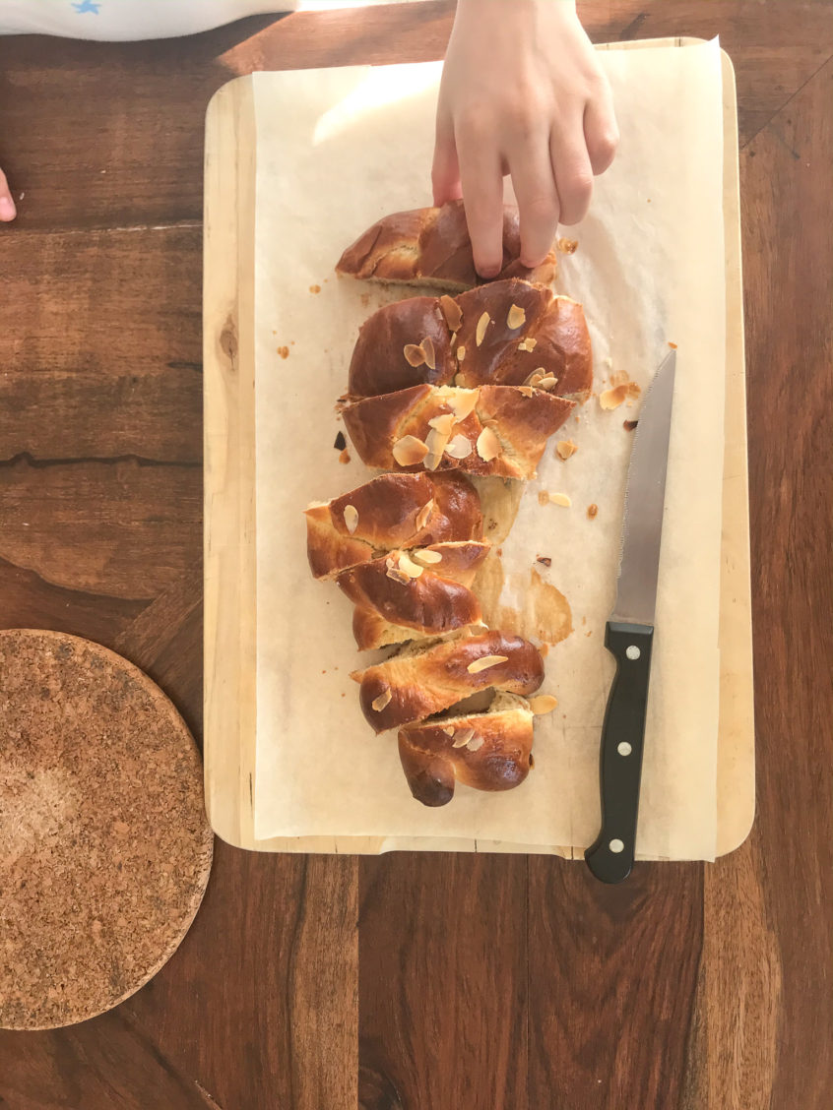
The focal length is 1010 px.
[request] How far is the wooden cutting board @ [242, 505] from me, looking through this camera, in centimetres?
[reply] 44.7
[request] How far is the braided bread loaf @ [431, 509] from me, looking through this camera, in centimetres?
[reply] 41.2
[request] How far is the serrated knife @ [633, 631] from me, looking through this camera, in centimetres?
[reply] 42.4
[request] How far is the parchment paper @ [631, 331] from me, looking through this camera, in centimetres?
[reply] 43.8
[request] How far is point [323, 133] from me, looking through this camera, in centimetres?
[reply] 44.6
